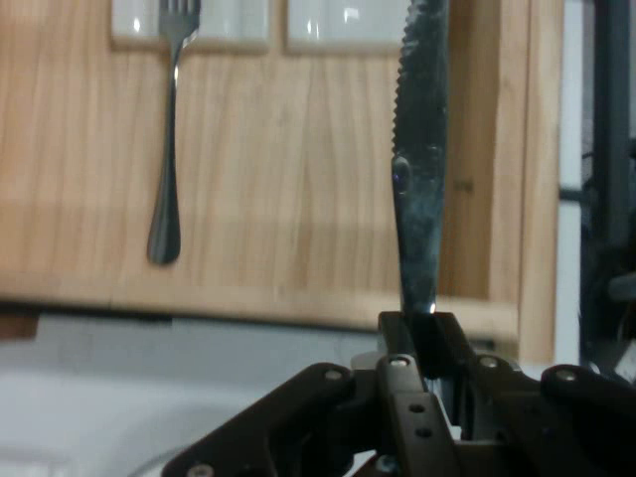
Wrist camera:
<question>How far from the camera would you say the spot at [463, 48] is? Measure in centimetres.</question>
<answer>39.8</answer>
<question>Guess how far the spot at [318, 36] is from the lens. Measure in centimetres.</question>
<answer>40.3</answer>
<question>distance camera the spot at [162, 307]
Measure in centimetres.</question>
<answer>31.3</answer>
<question>How far away from the viewer does the spot at [166, 141] sit? Measure in centimetres.</question>
<answer>40.8</answer>
<question>Now find how far the spot at [235, 25] is from the spot at [162, 307]. Measure in centimetres.</question>
<answer>20.2</answer>
